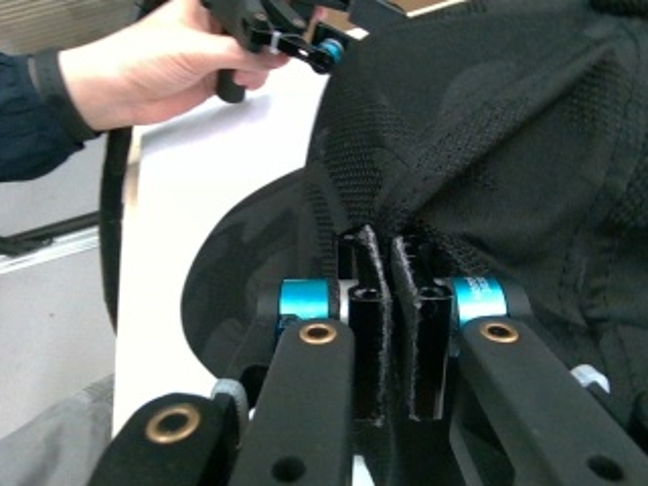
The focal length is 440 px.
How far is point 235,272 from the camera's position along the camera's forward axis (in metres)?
0.24

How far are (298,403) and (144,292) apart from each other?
0.22 m

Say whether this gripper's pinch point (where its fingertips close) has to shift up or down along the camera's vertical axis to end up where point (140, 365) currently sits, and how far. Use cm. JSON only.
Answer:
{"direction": "down", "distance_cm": 5.4}

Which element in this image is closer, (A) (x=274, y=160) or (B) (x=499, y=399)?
(B) (x=499, y=399)

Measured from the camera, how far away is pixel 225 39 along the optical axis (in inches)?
11.48

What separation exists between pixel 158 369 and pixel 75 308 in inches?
48.28

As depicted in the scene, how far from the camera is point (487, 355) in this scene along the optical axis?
6.5cm

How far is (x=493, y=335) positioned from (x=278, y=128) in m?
0.31

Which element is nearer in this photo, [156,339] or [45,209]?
[156,339]

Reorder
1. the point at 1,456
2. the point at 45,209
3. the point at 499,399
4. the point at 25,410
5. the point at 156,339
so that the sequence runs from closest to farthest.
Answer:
1. the point at 499,399
2. the point at 156,339
3. the point at 1,456
4. the point at 25,410
5. the point at 45,209

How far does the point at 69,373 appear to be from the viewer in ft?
3.62

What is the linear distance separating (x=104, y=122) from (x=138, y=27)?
0.233 feet

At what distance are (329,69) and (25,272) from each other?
152.3 centimetres

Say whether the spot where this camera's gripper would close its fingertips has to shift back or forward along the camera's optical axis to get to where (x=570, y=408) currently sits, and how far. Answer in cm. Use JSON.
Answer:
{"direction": "back", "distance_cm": 5.9}

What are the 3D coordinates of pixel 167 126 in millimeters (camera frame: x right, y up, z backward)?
(-140, 104, -395)

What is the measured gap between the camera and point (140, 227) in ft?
0.98

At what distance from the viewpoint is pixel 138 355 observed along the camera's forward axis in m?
0.22

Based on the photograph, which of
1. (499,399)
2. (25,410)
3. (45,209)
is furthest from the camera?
(45,209)

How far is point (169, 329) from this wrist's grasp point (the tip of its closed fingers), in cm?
15.4

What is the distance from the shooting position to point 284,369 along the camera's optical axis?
2.47 inches

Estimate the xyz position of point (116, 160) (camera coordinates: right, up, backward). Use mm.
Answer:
(-177, 70, -380)

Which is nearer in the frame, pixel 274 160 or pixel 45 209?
pixel 274 160

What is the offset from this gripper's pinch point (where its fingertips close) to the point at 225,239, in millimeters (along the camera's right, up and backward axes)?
(-68, 8, -140)

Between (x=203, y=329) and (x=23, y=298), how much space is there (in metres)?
1.41

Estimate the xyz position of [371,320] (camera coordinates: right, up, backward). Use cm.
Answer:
(0.9, -1.5, -8.5)

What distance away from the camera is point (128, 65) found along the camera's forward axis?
0.29 meters

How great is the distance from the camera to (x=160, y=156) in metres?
0.36
